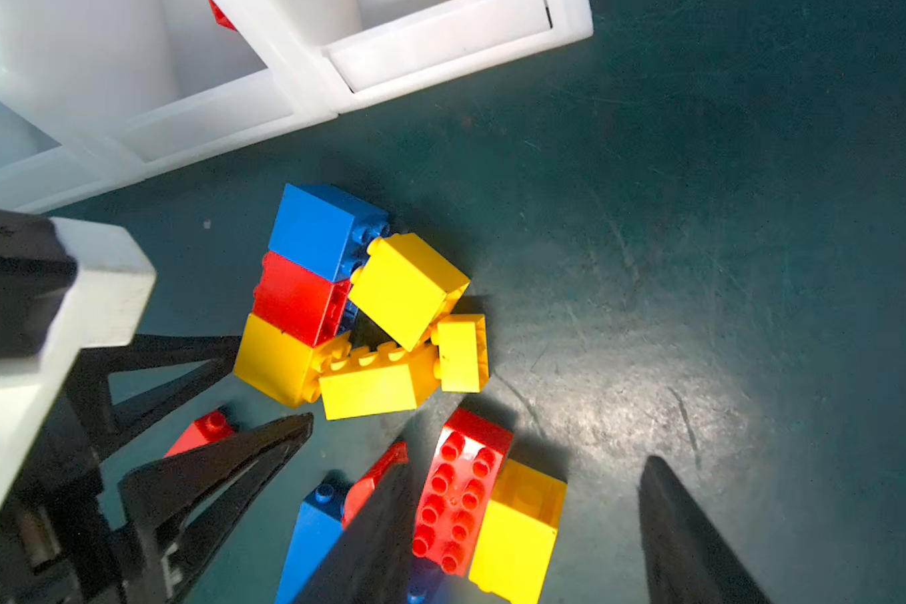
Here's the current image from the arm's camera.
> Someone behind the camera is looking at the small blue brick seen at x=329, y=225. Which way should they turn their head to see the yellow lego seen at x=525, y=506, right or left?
right
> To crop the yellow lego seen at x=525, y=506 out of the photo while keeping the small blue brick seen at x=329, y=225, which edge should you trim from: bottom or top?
bottom
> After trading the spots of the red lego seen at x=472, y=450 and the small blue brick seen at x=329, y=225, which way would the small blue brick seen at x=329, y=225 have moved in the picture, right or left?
right
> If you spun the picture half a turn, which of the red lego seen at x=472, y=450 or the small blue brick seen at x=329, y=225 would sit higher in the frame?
the red lego
